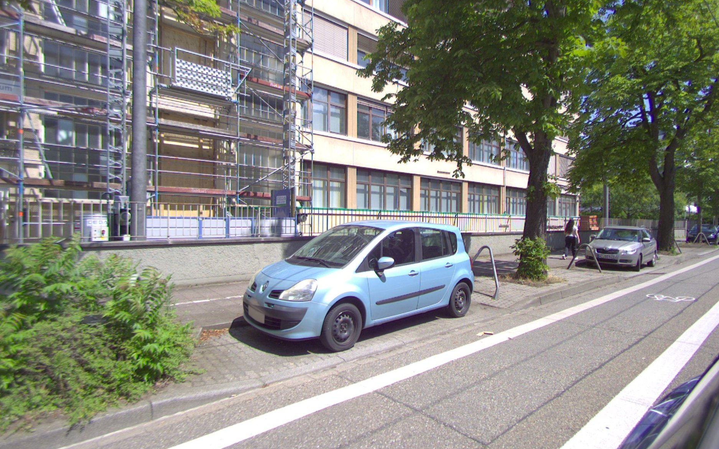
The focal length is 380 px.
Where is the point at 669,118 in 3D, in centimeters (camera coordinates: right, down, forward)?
(1680, -551, 2066)

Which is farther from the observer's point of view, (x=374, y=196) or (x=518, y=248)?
(x=374, y=196)

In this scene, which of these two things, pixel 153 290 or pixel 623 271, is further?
pixel 623 271

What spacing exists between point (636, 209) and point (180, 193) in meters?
57.4

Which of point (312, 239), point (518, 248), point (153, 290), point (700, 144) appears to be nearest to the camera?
point (312, 239)

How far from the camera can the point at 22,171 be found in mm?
10162

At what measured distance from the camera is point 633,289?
9006 mm

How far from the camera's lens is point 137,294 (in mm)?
7090

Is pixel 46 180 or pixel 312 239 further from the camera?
pixel 46 180

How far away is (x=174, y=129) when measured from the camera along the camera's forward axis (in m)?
12.5

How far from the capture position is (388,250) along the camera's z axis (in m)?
6.38

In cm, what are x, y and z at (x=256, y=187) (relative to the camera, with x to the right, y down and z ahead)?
(-413, -142, 1516)

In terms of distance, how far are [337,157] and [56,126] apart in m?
13.1

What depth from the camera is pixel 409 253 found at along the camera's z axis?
6.12 metres

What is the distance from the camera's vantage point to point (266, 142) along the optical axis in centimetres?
1390

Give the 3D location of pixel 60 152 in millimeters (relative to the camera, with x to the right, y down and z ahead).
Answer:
(-8838, -2039, 11159)

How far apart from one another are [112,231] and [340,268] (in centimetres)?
683

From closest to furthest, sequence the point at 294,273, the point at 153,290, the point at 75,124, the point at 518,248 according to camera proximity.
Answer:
the point at 294,273 < the point at 153,290 < the point at 518,248 < the point at 75,124

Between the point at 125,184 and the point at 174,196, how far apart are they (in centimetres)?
160

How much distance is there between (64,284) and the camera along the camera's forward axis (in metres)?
3.44

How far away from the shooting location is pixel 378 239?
5.25 meters

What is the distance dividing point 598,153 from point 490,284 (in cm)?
1433

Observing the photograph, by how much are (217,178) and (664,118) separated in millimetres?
19630
